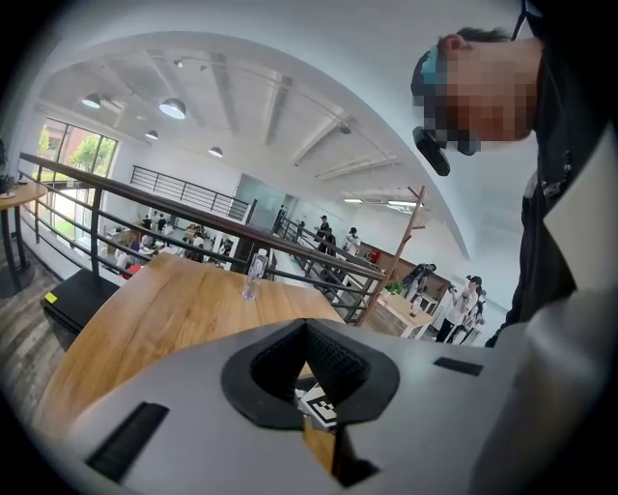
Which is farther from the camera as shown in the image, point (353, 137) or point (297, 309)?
point (353, 137)

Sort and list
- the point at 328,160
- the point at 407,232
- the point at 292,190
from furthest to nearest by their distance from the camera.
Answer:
the point at 292,190 → the point at 328,160 → the point at 407,232

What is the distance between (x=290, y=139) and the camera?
4251mm

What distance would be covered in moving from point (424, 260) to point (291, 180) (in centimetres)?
581.7

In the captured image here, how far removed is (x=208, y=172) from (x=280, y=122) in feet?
10.86

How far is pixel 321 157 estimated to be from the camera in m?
4.54

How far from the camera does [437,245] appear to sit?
334.8 centimetres

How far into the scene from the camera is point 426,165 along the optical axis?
1043mm

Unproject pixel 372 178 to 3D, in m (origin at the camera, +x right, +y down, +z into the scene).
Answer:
(2.063, -2.187, 4.112)

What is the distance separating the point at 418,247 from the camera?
3844 millimetres

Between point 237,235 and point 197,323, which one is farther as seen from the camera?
point 237,235

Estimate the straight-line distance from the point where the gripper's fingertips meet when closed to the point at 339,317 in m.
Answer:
0.76

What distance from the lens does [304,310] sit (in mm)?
697

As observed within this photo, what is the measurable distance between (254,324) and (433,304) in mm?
4516

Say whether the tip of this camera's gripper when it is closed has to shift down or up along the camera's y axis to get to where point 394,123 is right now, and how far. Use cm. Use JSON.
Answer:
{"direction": "up", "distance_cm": 102.0}

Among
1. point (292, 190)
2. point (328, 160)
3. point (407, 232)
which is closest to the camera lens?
point (407, 232)

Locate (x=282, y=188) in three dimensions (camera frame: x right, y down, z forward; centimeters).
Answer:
(-104.3, -258.9, 600.4)

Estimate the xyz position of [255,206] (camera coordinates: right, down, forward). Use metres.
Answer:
(-2.175, -1.765, 5.897)

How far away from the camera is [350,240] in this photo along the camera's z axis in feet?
13.93

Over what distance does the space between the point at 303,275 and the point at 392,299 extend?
183.2 cm

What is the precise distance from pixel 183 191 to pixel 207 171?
116.5 centimetres

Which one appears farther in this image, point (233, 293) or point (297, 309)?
point (297, 309)

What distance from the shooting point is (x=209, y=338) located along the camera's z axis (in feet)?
1.10

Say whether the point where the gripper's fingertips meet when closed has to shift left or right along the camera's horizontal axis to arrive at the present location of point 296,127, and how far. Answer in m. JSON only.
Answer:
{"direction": "left", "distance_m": 0.283}

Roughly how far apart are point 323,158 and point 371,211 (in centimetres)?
283.3

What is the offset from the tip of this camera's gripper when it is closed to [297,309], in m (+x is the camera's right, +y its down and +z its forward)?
(-0.051, 0.252, 0.575)

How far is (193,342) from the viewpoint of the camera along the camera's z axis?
0.972ft
